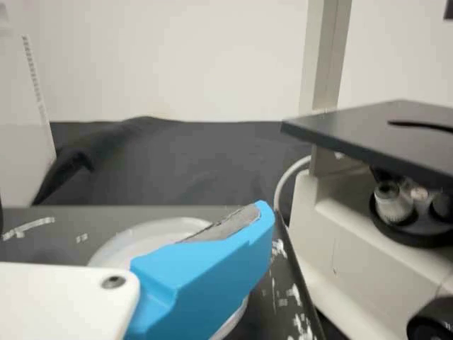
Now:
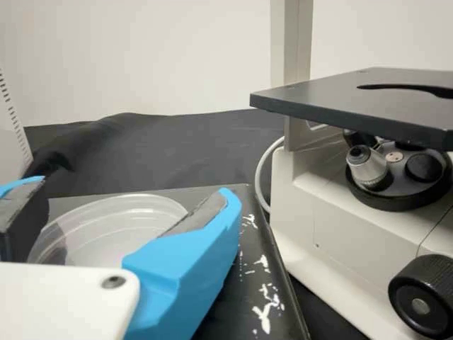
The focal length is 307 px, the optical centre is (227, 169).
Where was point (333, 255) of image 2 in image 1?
[350, 283]
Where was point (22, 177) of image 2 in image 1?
[46, 176]
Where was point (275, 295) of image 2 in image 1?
[308, 327]
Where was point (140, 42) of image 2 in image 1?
[165, 49]
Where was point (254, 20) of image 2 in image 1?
[278, 35]
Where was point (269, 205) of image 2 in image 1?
[288, 225]
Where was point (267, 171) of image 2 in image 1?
[285, 189]
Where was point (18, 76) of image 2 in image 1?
[44, 72]
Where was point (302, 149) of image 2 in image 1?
[327, 176]
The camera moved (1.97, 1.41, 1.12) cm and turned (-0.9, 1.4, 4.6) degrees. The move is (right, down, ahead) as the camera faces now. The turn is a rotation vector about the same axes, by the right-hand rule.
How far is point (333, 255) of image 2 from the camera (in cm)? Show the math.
Same point in image 1: (350, 283)
Lens distortion: small
Without the rotation = (350, 283) rotated by (0.9, -1.4, -4.6) degrees = (349, 267)
Disparity in x = 349 - 333 = 16 px
Pixels from centre = 349 - 227 = 122 px
Depth = (focal length * move right - pixels from centre * move ahead) / disparity = (307 * 1.97 - 122 * 1.12) / 16 = (604.79 - 136.64) / 16 = 468.15 / 16 = 29.3 cm
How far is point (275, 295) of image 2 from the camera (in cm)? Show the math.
Same point in image 1: (308, 327)
Lens distortion: small
Without the rotation = (308, 327) rotated by (0.9, -1.4, -4.6) degrees = (311, 313)
Disparity in x = 311 - 275 = 36 px
Pixels from centre = 311 - 227 = 84 px
Depth = (focal length * move right - pixels from centre * move ahead) / disparity = (307 * 1.97 - 84 * 1.12) / 36 = (604.79 - 94.08) / 36 = 510.71 / 36 = 14.2 cm
